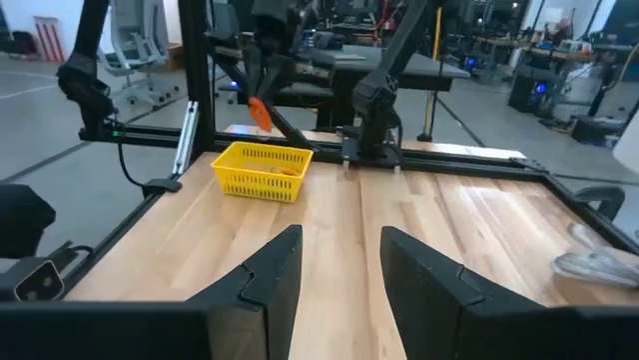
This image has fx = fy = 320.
### Determine if the end effector, advanced 27 inches along its pointing direction, would still be short of the yellow tray at (250,179). Reply YES or NO.
NO.

### How far sideways must you move the gripper to be aligned with the yellow tray at (250,179)? I need it in inches. Count right as positive.
-4.7

